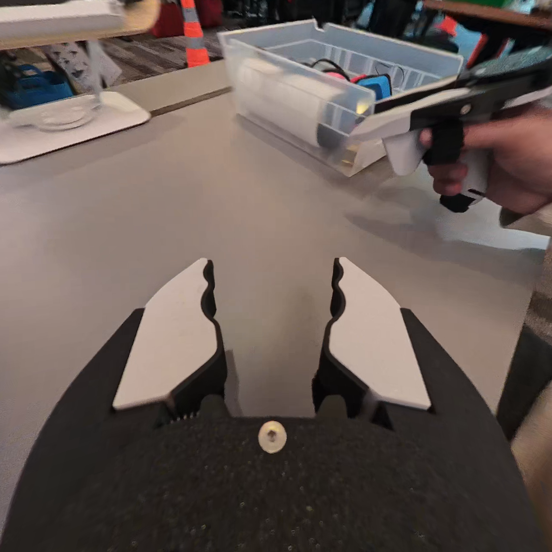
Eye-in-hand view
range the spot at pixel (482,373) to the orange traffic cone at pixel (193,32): 2.12 metres
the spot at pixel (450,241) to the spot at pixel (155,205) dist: 0.34 metres
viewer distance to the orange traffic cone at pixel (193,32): 1.43 metres
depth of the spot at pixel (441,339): 0.19 metres
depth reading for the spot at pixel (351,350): 0.07 metres
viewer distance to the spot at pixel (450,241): 0.26 metres
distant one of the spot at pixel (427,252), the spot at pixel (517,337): the spot at pixel (427,252)
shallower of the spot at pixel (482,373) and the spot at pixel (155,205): the spot at pixel (482,373)
